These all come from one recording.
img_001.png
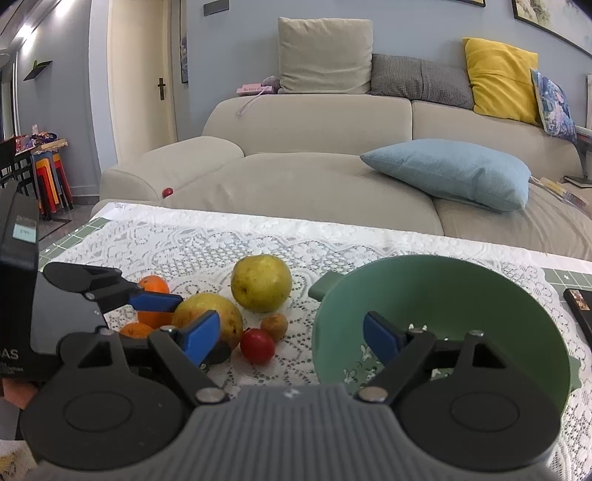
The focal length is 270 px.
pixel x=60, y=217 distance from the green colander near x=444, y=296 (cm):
288.5
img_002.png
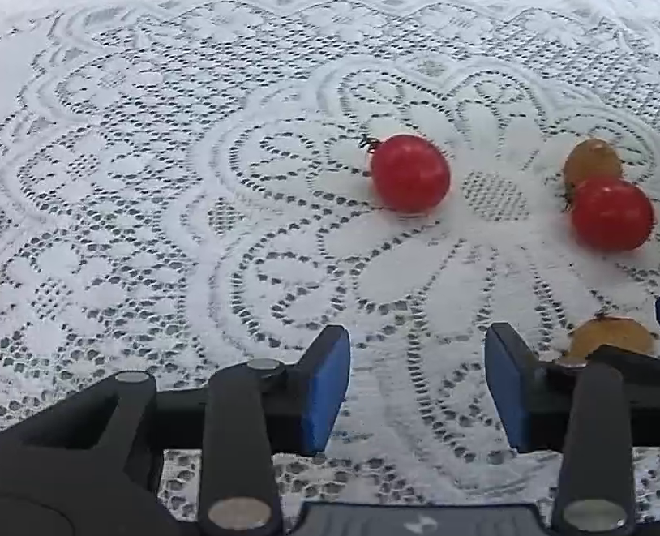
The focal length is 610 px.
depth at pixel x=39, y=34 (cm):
33.0
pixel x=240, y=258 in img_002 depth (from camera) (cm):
22.0
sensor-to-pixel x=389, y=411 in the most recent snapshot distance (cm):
18.2
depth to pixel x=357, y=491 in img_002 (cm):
16.4
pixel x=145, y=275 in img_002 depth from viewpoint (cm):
21.2
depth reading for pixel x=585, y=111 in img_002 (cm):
30.8
